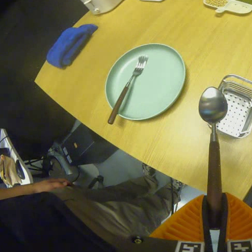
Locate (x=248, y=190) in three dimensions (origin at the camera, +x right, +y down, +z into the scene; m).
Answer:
(0.223, 0.150, 0.247)

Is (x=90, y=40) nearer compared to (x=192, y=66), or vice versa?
(x=192, y=66)

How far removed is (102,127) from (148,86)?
0.550 ft

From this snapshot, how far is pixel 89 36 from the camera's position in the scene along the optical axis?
544 millimetres

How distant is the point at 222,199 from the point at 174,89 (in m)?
0.294

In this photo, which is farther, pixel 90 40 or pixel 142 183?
pixel 142 183

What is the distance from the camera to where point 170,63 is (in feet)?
1.214

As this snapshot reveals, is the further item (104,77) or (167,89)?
(104,77)

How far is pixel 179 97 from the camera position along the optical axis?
1.159ft

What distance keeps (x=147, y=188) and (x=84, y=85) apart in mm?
718

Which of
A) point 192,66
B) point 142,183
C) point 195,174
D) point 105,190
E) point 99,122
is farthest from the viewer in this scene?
point 142,183

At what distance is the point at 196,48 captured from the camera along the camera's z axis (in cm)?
35.4

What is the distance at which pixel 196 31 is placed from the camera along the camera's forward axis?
1.187 feet

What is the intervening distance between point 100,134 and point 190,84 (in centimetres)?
26.7

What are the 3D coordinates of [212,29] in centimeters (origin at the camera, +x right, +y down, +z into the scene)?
(18.8, -29.8, 34.0)

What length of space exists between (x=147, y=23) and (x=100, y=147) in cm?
85.9

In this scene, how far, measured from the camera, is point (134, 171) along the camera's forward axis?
121.2 centimetres

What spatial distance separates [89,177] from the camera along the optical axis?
4.708 feet

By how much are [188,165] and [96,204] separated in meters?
0.305

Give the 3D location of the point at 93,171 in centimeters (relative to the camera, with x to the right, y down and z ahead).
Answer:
(-30.8, 42.2, 141.5)

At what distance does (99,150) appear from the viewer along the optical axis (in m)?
1.134

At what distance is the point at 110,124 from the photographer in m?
0.382

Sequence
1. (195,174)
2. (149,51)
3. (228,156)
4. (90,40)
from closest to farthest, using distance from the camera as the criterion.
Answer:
(228,156) → (195,174) → (149,51) → (90,40)
